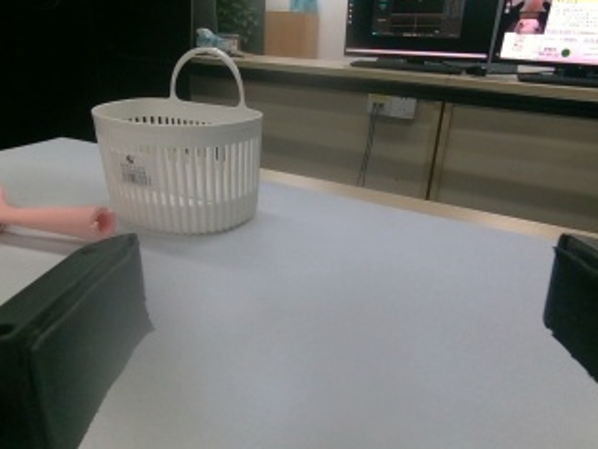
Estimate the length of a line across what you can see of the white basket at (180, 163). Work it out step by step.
Real span: about 14.5 cm
Edges: (101, 161), (260, 129)
Apparent span = sqrt((260 - 101)^2 + (161 - 129)^2) = 162 px
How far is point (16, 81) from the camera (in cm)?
122.4
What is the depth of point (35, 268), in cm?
31.4
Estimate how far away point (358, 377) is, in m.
0.228
